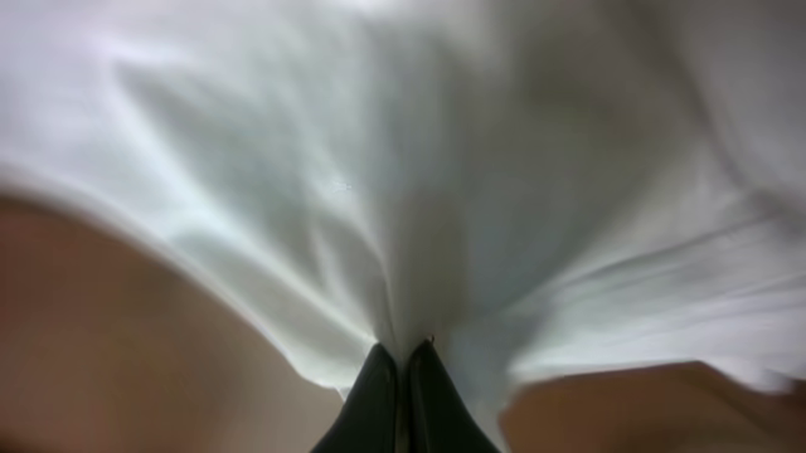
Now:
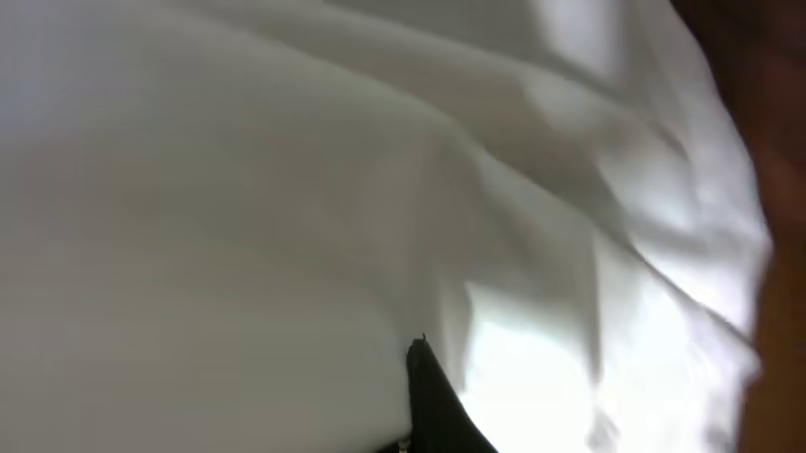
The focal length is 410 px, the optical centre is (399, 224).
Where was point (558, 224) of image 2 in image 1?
out of view
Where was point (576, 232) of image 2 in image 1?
out of view
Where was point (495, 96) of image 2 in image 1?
out of view
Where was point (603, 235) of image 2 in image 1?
out of view
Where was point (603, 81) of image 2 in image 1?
out of view
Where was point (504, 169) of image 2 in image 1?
out of view
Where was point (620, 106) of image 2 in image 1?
out of view
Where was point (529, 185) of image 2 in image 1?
out of view
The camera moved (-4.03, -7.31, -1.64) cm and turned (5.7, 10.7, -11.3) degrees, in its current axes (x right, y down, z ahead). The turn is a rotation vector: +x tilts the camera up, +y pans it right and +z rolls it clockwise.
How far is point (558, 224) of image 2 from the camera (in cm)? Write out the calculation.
Same point in image 1: out of view, so can't triangulate
Estimated depth ≈ 17.8 cm
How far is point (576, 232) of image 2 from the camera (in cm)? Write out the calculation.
Same point in image 1: out of view, so can't triangulate
Estimated depth ≈ 17.9 cm
